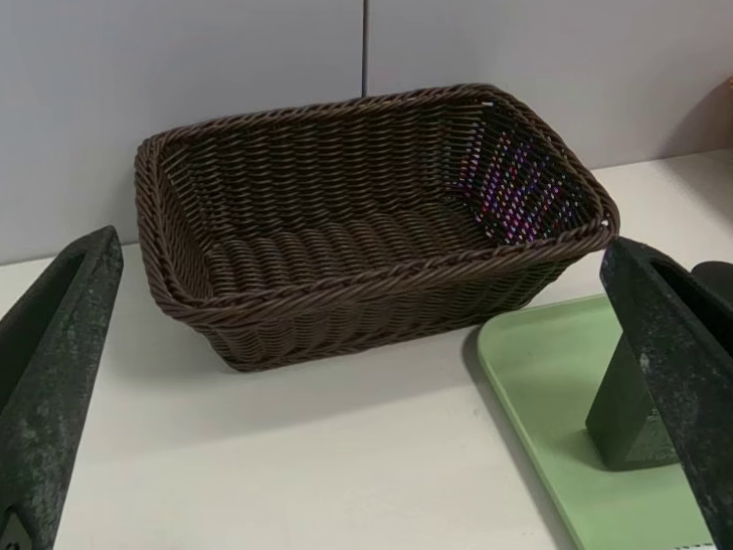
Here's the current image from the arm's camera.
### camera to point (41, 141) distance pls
45.6 centimeters from the camera.

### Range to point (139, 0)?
About 41.2 centimeters.

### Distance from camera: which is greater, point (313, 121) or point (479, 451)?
I think point (313, 121).

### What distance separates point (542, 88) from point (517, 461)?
Somewhere around 31.3 centimeters.

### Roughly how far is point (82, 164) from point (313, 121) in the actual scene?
About 17.9 centimeters apart.

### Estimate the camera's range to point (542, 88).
Point (542, 88) sits about 55.3 centimeters away.

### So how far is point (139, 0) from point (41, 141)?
About 12.9 centimeters, straight-line.

